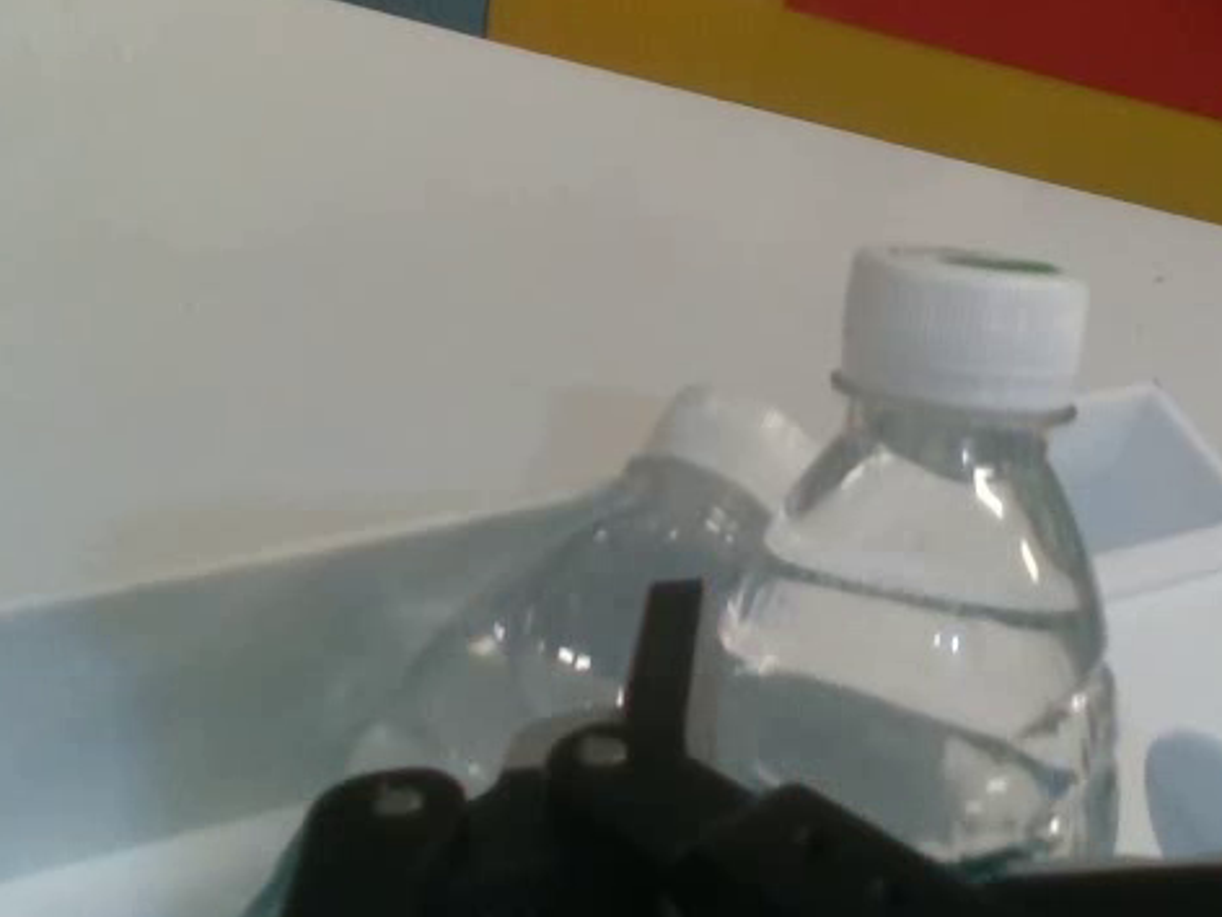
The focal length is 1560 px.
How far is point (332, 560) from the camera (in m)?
0.265
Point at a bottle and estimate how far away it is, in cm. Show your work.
Location: (910, 630)
Edges: (754, 562), (1088, 562)
Size in pixels = 1088 - 754 = 334 px
Physical size ≈ 4.5 cm
Distance from the camera = focal length × physical size / size in pixels = 1560 × 4.5 / 334 = 21.0 cm
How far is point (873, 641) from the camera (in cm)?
20.3
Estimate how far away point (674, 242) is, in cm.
47.8
